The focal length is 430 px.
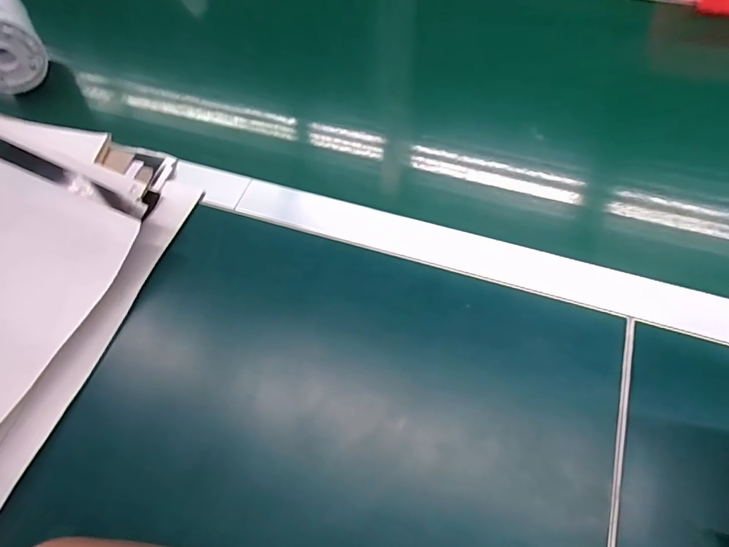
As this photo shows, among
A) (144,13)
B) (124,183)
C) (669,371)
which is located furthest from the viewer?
(144,13)

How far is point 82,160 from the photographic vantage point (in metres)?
0.413

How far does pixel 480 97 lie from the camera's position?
874 mm

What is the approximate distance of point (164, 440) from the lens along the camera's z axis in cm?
32.2

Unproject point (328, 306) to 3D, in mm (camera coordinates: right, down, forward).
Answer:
(-30, 28, 364)

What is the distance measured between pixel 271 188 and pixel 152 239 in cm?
11.8

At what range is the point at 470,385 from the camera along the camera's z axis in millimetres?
322

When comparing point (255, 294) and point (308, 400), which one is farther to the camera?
point (255, 294)

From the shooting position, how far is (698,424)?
0.298m

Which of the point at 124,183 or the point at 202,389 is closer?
the point at 202,389

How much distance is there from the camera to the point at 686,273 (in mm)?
1060

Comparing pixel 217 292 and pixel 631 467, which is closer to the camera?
pixel 631 467

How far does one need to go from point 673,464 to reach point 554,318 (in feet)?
0.393

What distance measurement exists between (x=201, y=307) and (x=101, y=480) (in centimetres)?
14.0

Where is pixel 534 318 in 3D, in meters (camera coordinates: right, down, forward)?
(0.134, 0.035, 0.343)

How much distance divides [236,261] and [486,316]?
21.7cm

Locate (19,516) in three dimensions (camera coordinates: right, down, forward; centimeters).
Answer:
(-23.5, 16.6, 29.5)

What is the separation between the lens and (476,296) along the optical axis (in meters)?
0.356

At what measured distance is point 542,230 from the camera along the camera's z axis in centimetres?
116.4

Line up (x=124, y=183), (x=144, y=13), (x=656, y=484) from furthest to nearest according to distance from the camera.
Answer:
(x=144, y=13) → (x=124, y=183) → (x=656, y=484)

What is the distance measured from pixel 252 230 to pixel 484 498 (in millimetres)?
288

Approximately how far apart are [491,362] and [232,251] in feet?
0.779

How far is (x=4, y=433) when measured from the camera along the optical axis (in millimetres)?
311
